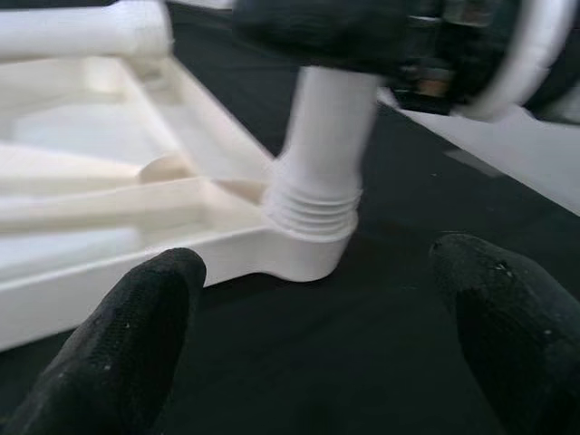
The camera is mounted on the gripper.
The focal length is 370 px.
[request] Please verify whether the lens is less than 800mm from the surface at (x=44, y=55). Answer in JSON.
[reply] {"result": true}
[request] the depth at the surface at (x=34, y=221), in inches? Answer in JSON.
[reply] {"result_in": 7.1}
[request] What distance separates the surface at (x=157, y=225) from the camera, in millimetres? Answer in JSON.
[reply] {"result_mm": 209}
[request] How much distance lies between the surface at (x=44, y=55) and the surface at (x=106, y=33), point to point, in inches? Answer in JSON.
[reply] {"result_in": 2.2}
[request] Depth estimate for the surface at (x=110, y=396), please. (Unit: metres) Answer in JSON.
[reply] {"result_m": 0.057}
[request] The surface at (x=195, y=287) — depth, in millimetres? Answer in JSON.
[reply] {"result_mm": 93}
